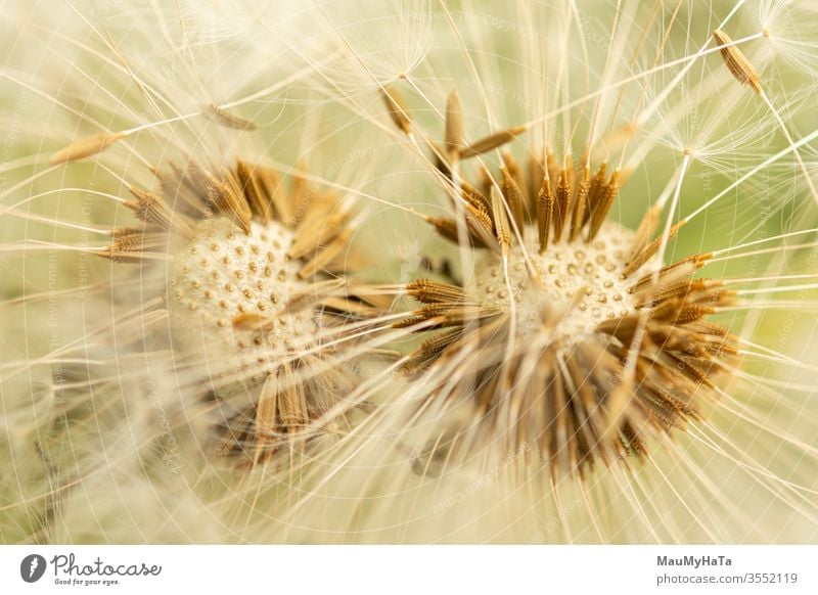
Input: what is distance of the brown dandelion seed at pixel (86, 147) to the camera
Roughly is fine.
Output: 54 mm
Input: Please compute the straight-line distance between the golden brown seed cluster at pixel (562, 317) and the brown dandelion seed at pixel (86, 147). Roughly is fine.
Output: 25 mm
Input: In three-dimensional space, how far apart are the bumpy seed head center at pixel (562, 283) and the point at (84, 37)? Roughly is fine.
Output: 27 mm
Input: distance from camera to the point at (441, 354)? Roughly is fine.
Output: 48 mm
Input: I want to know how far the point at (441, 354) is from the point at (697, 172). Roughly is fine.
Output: 16 mm
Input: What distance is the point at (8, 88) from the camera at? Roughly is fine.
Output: 55 mm
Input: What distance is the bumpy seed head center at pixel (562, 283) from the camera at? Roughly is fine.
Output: 48 mm
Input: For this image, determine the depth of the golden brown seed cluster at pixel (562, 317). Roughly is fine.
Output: 47 mm
